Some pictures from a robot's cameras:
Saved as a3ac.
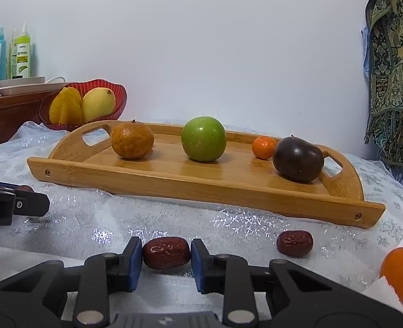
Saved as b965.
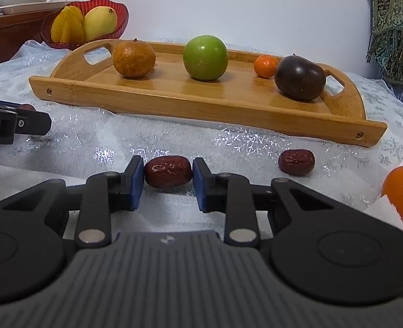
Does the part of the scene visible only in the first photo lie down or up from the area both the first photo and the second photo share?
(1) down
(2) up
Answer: (2) up
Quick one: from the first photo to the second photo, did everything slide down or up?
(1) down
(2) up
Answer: (2) up
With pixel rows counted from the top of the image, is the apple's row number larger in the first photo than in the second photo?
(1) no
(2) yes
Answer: (2) yes
